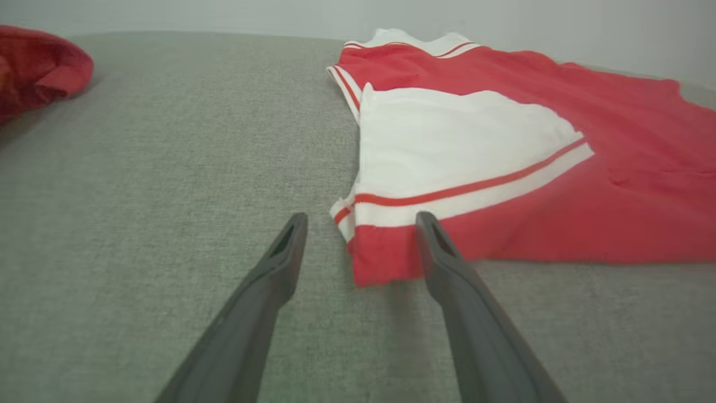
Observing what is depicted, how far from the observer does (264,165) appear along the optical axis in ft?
0.528

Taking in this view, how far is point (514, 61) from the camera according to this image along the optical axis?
0.277 m

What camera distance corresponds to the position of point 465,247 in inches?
5.36

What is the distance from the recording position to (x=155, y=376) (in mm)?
101

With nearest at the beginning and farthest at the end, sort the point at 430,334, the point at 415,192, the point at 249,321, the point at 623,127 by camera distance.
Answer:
the point at 249,321 < the point at 430,334 < the point at 415,192 < the point at 623,127

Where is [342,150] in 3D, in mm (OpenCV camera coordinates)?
(-10, -41, 174)

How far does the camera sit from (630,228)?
0.150 m

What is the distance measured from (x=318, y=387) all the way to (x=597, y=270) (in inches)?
6.15

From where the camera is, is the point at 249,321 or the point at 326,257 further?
the point at 326,257

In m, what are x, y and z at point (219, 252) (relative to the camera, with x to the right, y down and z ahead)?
(-0.066, 0.019, 0.129)

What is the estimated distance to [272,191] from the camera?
15.1 centimetres

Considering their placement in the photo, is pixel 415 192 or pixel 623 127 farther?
pixel 623 127

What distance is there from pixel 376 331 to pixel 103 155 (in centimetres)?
19.0

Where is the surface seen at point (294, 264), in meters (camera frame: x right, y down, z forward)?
(-0.021, 0.017, 0.089)

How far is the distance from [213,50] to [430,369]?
318 mm

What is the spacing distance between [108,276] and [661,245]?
29.3cm

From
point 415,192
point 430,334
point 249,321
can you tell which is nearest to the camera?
point 249,321

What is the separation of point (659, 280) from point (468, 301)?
0.514 feet

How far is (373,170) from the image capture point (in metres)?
0.155

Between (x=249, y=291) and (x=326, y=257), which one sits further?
(x=326, y=257)

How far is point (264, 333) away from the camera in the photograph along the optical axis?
7.2cm

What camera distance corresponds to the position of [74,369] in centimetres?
9.9
